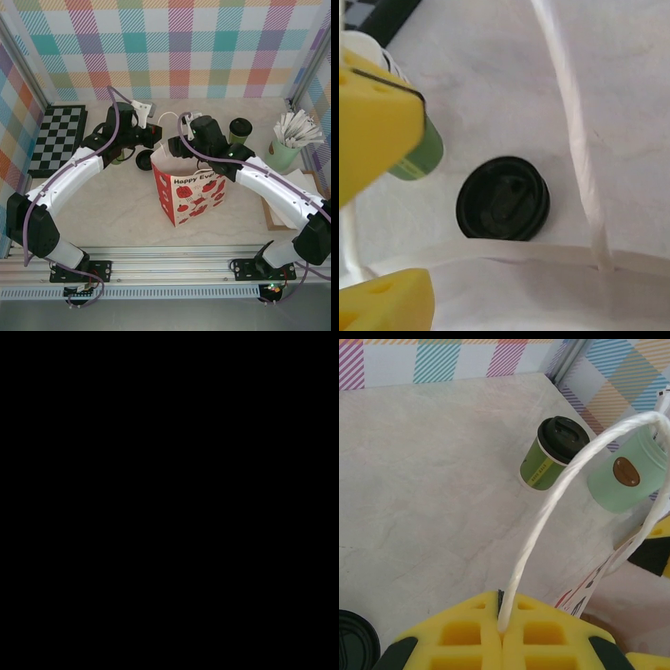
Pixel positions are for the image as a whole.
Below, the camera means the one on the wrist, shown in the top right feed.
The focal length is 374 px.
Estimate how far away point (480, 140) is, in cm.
42.8
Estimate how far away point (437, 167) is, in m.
0.42
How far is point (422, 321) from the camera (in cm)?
8.7
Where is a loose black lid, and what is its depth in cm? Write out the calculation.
Position in the image: (503, 198)
Edge pixels: (458, 195), (550, 200)
Apparent span = √((550 - 458)² + (200 - 195)²) = 92 px
Physical span ≈ 9.2 cm
Depth = focal length · physical span / apparent span = 374 · 9.2 / 92 = 37.4 cm
